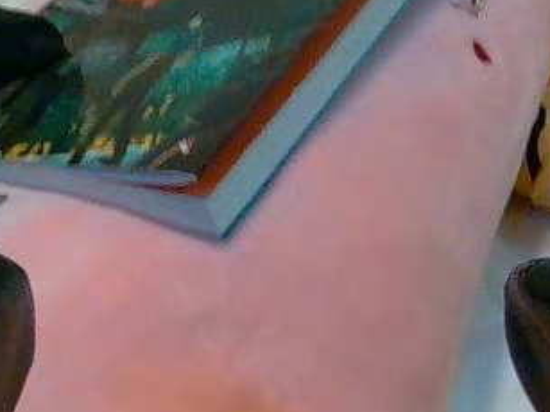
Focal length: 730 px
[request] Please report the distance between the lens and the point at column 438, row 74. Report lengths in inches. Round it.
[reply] The distance from the camera to the point at column 438, row 74 is 10 in.
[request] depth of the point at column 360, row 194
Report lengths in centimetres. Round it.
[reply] The point at column 360, row 194 is at a depth of 20 cm.
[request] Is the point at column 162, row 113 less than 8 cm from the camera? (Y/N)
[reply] N
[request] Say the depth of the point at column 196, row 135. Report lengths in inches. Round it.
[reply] From the lens, the point at column 196, row 135 is about 7 in away.
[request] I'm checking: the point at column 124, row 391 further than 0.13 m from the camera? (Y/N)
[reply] Y
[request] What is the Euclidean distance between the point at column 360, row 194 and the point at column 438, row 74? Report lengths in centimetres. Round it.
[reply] The actual distance between the point at column 360, row 194 and the point at column 438, row 74 is close to 6 cm.
